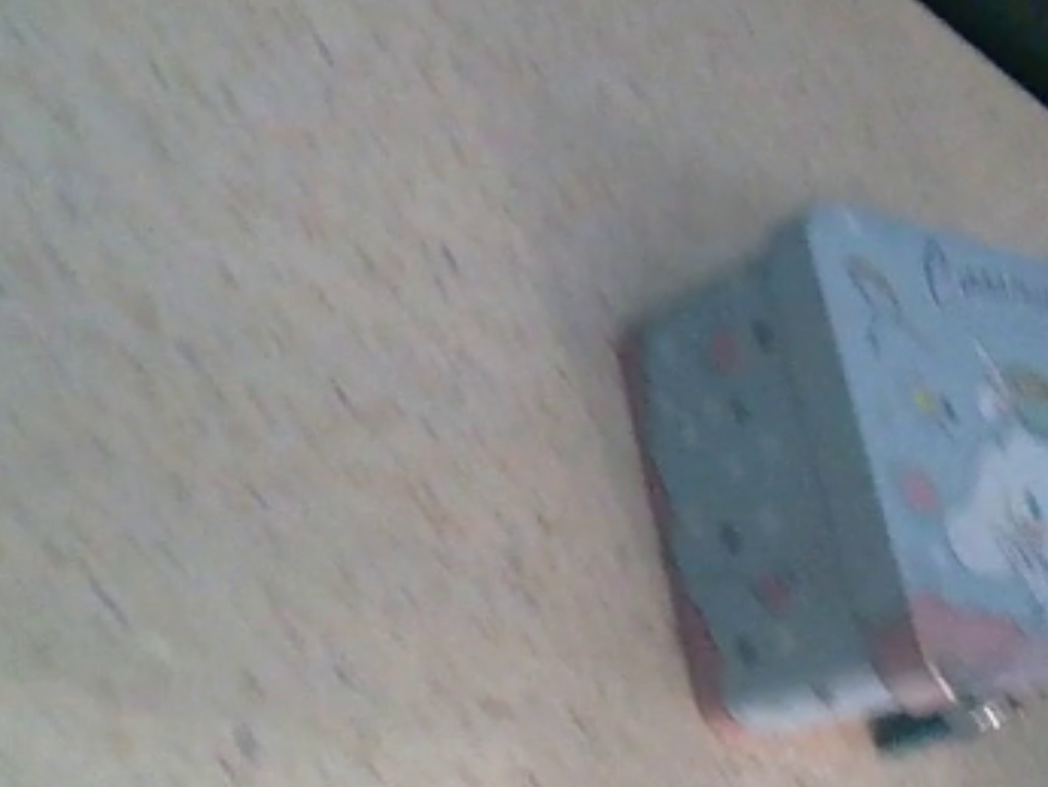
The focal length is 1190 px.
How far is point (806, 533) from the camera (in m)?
0.294
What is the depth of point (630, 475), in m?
0.335
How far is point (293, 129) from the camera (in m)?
0.297
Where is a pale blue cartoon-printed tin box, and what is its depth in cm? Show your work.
Pixel: (918, 508)
Endpoints: (856, 206), (964, 699)
Size in the image = sqrt((964 - 856)**2 + (699 - 206)**2) = 505 px
Real size ~ 13.0 cm
Distance = focal length * real size / size in the image = 1190 * 13.0 / 505 = 30.6 cm
